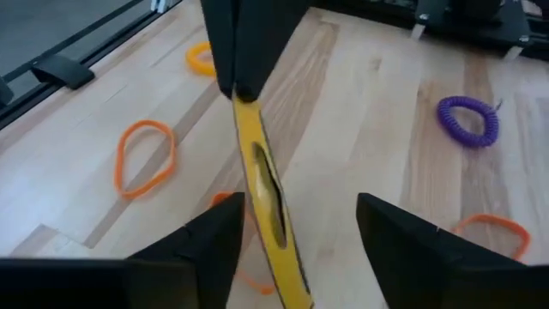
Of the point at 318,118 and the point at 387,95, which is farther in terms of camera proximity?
the point at 387,95

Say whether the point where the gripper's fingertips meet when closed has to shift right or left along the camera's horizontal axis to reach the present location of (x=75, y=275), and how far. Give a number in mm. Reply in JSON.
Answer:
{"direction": "left", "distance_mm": 36}

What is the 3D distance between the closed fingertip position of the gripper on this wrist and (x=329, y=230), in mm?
92

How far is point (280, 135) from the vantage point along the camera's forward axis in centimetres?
24.2

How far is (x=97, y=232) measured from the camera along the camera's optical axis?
0.604ft

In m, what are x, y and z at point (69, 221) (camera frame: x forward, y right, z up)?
(0.188, -0.140, -0.044)

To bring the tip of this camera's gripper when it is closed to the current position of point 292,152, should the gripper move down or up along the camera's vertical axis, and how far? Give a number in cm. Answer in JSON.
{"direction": "up", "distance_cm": 2.2}

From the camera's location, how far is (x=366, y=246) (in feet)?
0.316

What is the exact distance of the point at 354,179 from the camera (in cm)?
21.7

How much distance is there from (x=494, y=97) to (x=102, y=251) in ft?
1.218

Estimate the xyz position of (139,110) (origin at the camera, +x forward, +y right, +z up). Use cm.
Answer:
(25.4, -12.4, 4.3)

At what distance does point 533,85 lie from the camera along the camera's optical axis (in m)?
0.297

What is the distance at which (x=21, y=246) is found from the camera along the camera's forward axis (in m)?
0.177

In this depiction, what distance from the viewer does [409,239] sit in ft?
0.232

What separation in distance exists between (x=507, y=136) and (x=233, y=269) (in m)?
0.280

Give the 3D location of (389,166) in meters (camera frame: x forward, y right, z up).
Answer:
(0.225, 0.093, -0.008)

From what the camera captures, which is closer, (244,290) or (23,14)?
(244,290)

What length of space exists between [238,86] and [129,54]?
28.2 cm

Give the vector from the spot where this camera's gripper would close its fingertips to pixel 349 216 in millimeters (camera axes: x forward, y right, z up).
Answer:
(89, 42, -24)

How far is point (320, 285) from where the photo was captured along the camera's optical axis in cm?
17.0

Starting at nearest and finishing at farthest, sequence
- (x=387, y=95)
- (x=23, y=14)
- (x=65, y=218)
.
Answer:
(x=65, y=218)
(x=387, y=95)
(x=23, y=14)

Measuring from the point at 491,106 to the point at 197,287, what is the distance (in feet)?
1.063

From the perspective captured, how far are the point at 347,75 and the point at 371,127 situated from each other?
76mm

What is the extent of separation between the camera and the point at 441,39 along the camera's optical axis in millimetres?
346

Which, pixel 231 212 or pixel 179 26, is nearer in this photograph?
pixel 231 212

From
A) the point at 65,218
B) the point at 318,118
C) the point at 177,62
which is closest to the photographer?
the point at 65,218

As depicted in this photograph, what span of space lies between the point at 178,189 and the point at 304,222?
0.310 ft
